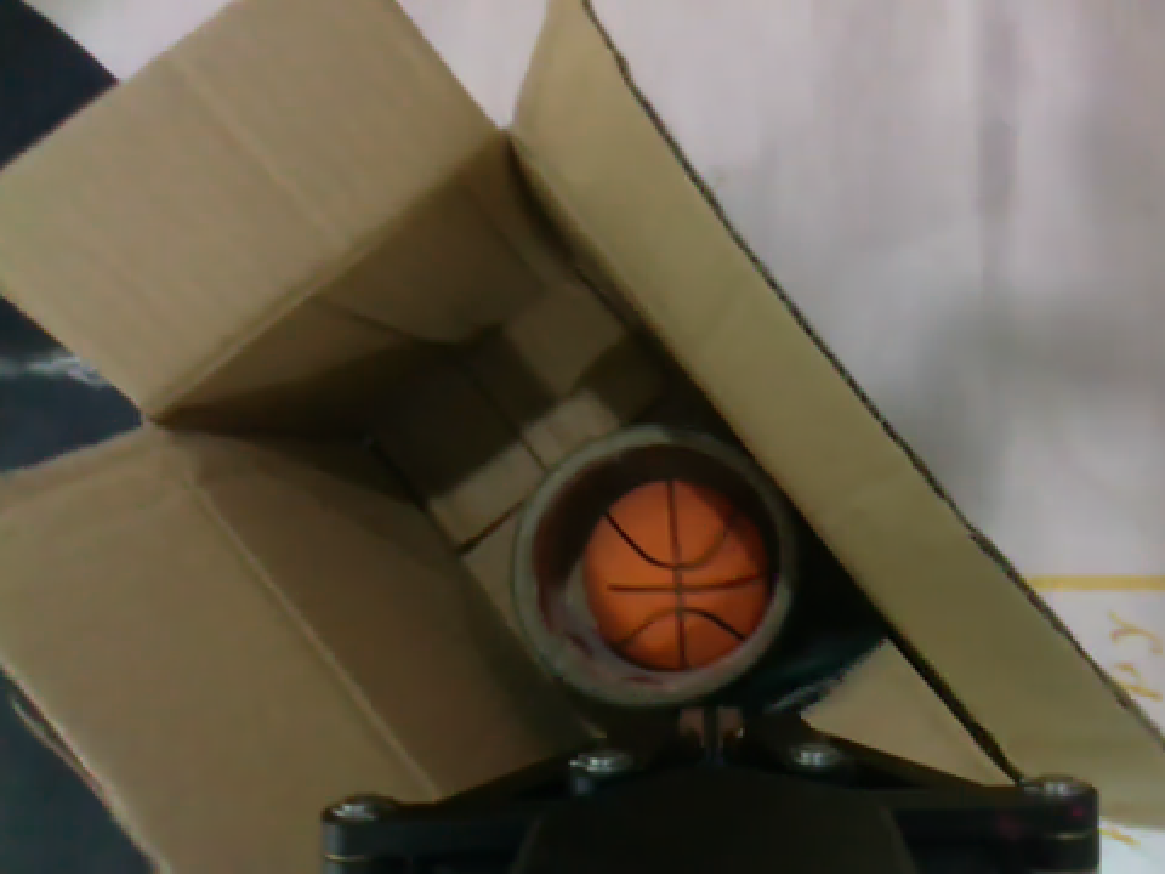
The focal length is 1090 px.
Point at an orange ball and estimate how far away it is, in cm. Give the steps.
Location: (678, 569)
Endpoints: (677, 481), (677, 668)
Size in the image = 668 − 481 = 187 px
Physical size ≈ 5.6 cm
Depth = focal length × physical size / size in the image = 1090 × 5.6 / 187 = 32.6 cm
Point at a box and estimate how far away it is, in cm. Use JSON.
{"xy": [348, 270], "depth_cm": 25.3}
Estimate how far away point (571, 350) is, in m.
0.379
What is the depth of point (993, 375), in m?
0.386
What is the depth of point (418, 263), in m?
0.279
